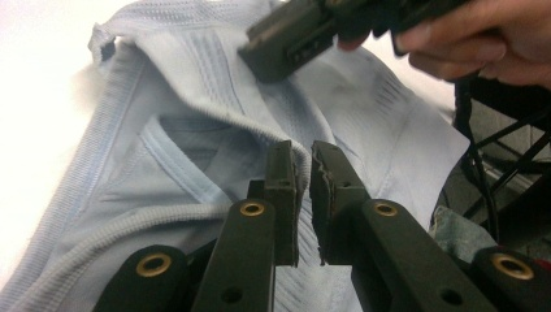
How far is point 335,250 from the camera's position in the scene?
0.078 metres

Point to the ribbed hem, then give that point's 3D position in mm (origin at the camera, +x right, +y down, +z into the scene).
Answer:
(195, 215), at (-32, 23, 112)

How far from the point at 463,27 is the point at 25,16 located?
0.997 ft

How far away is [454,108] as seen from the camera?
0.283 m

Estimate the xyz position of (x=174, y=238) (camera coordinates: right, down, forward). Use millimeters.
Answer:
(-40, 33, 112)

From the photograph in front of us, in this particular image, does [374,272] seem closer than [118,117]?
Yes

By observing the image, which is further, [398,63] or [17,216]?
[398,63]

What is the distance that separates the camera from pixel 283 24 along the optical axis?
14.4cm

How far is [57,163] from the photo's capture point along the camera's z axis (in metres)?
0.167

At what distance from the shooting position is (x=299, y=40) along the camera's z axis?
148 millimetres

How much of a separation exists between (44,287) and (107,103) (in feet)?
0.353

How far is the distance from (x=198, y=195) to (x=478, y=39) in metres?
0.165

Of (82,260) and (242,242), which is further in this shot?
(82,260)

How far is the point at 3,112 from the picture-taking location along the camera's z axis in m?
0.176

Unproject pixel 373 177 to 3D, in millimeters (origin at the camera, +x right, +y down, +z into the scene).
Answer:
(71, 15, 204)

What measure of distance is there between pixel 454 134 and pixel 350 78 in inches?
4.21

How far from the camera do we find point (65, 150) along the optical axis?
0.564 feet

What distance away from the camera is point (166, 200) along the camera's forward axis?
0.118m
